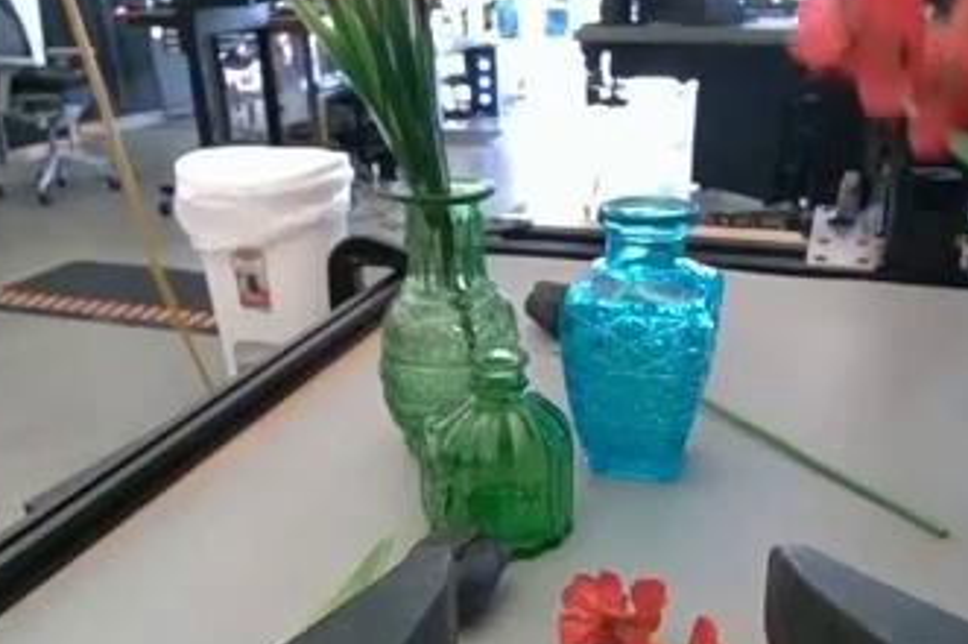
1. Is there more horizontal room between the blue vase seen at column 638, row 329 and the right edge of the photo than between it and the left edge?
no
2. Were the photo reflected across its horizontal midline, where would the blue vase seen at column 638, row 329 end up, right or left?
right
